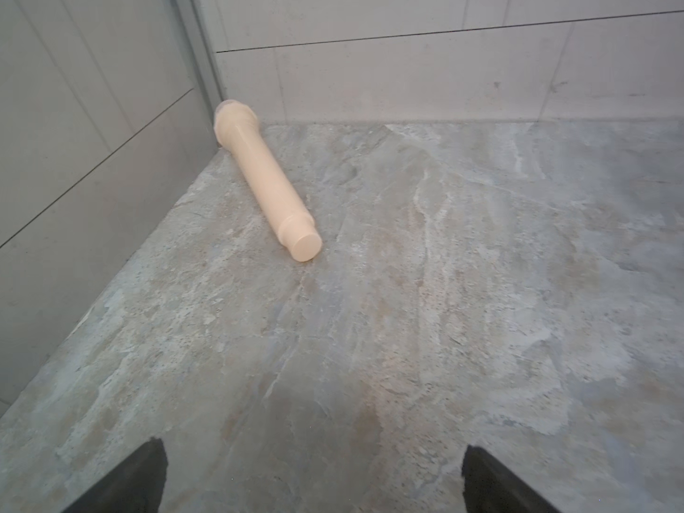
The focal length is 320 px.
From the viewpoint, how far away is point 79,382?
18.7cm

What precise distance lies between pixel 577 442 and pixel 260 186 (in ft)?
0.85

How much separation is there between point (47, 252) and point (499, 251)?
0.37 metres

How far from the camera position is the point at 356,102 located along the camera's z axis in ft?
1.37

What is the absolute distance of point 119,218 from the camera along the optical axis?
317 mm

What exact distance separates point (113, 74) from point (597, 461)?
0.46m

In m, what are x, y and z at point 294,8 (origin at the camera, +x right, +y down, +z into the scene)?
(-0.055, -0.258, 0.366)

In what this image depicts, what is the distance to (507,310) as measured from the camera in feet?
0.68

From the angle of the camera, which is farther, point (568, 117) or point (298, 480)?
point (568, 117)

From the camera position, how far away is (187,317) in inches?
8.54

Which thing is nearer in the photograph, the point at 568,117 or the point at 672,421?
the point at 672,421

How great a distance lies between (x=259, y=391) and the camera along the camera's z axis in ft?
0.58

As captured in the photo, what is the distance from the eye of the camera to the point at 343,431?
161mm

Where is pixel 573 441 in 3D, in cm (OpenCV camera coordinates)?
(10.9, 8.2, 15.5)

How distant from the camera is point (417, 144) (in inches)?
13.69

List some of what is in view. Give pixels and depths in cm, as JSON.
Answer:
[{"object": "cream cylinder", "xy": [268, 179], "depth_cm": 27.6}]

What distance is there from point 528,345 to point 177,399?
20.8 centimetres

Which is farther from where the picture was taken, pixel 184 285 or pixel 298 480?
pixel 184 285
